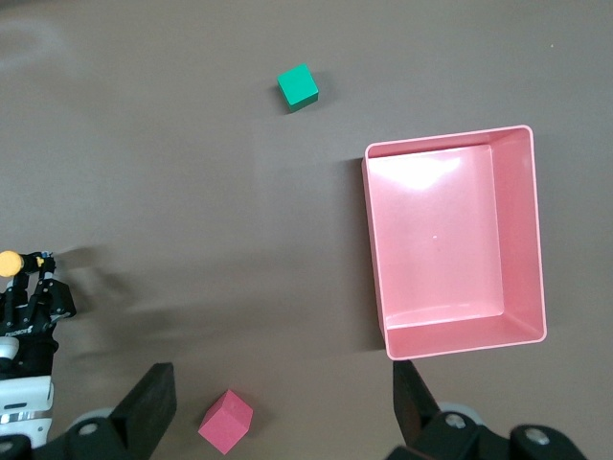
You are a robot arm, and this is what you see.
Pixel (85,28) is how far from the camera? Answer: 608 mm
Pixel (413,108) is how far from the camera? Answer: 620 mm
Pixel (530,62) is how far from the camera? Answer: 613 mm
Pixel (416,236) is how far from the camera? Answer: 637 mm
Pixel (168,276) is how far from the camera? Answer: 643 mm
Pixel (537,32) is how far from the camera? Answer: 609 mm
